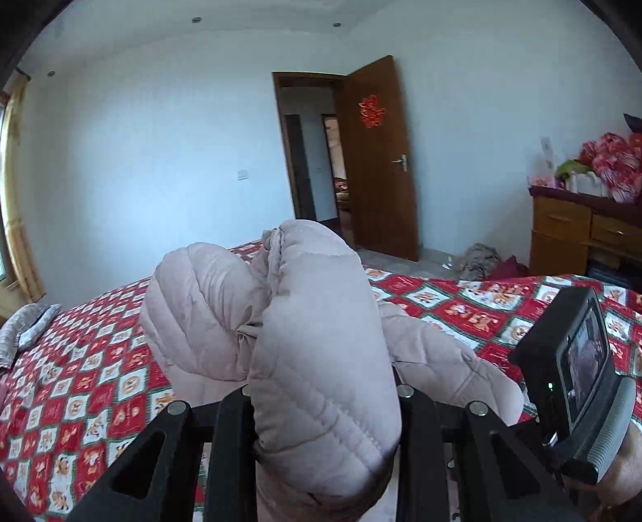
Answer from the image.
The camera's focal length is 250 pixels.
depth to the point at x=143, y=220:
5.7 feet
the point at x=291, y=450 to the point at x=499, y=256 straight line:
6.7 feet
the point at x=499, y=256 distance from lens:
5.2 feet
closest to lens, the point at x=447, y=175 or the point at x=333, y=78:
The point at x=447, y=175
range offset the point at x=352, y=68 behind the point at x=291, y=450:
7.2 feet
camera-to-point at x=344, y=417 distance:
0.2 feet
